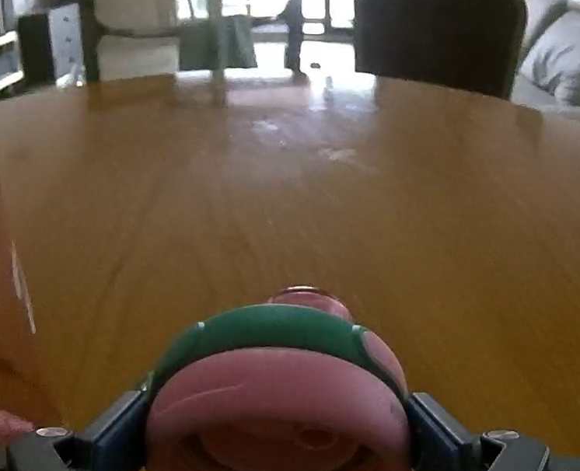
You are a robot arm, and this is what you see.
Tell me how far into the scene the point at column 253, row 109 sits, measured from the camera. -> 22.9 in
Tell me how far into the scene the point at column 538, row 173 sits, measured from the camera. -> 16.5 in
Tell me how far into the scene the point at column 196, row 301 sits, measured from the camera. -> 10.8 in
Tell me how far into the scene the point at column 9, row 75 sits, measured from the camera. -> 162.0 in
